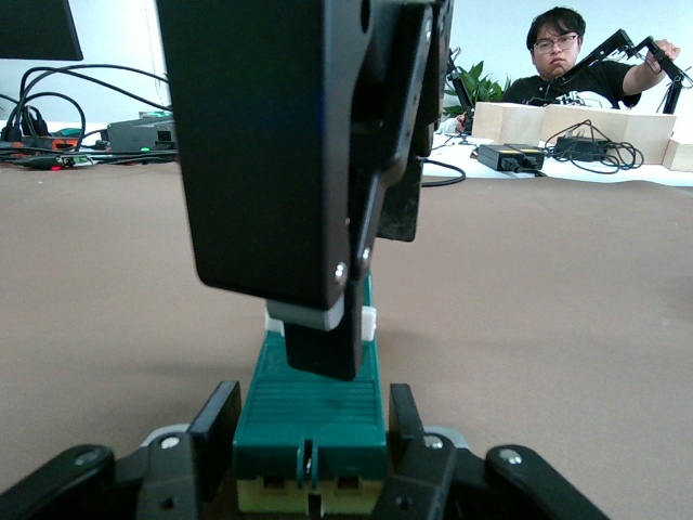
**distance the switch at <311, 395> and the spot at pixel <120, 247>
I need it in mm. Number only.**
259

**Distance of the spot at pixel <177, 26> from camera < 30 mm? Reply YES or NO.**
NO

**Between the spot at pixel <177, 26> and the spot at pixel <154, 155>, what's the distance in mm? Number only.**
618

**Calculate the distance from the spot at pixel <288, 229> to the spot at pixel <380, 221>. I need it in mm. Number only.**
110

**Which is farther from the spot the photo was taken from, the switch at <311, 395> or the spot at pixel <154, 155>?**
spot at pixel <154, 155>

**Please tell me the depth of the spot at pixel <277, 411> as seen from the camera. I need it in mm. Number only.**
126

